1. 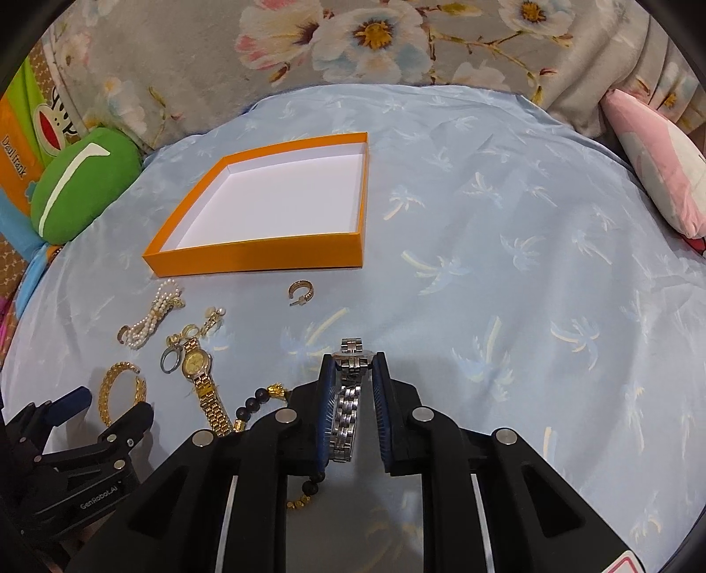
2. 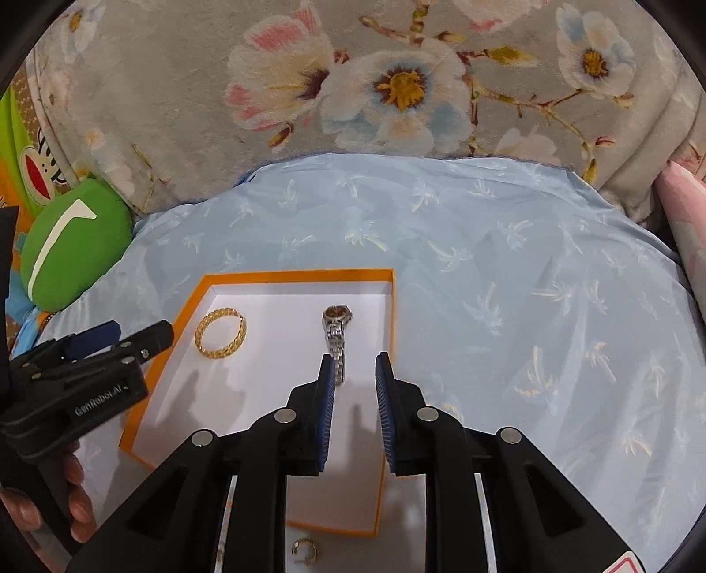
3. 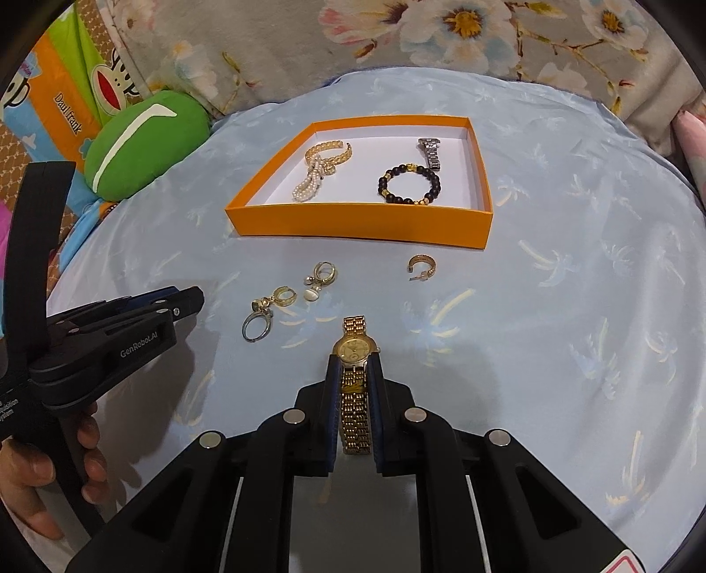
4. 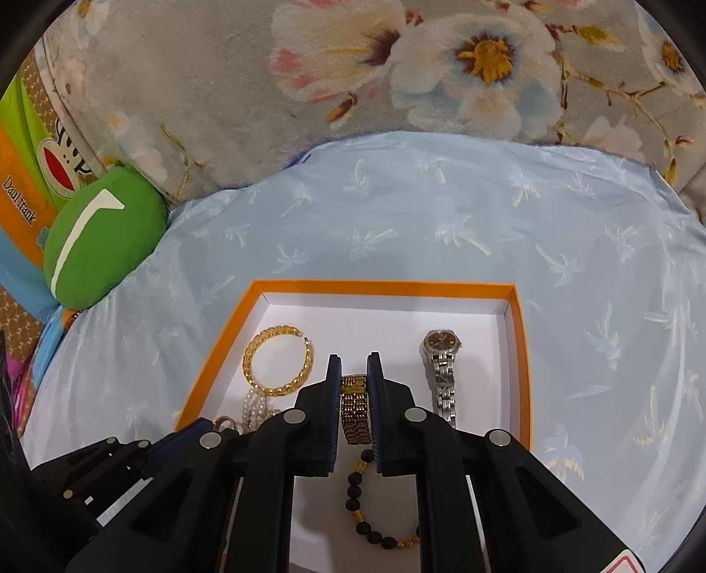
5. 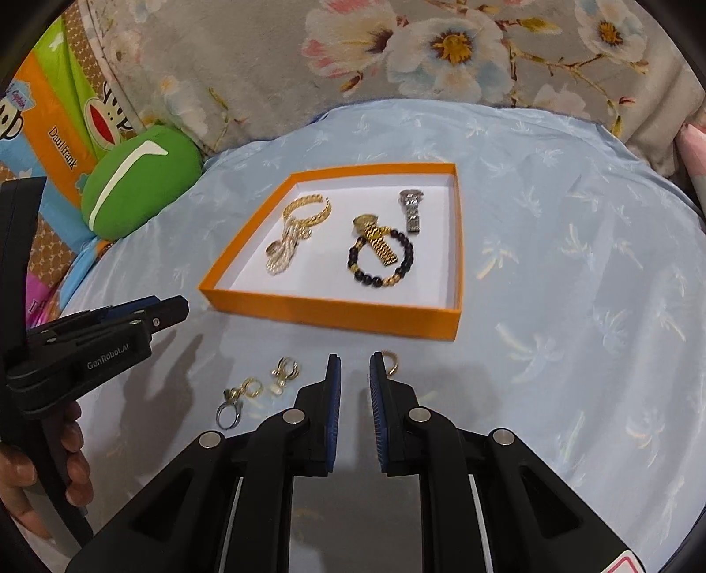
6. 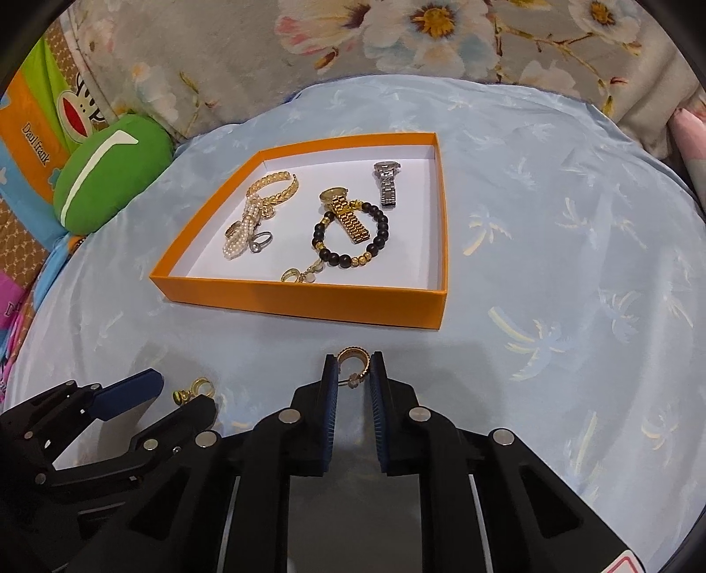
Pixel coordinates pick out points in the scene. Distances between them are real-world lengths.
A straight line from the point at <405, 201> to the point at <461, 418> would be 6.5 inches long.
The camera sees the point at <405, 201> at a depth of 8.2 inches.
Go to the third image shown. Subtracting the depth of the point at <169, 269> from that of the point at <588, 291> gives -3.5 inches.
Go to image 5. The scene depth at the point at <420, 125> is 13.8 inches.
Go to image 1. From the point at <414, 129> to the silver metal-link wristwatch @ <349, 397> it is 14.8 inches.
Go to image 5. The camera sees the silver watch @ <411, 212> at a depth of 9.9 inches.
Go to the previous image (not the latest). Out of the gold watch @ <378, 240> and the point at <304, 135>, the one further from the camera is the point at <304, 135>.
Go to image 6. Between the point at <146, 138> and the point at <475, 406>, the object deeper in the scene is the point at <146, 138>.
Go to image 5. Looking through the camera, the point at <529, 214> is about 9.0 inches away.
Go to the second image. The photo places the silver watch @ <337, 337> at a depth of 8.6 inches.
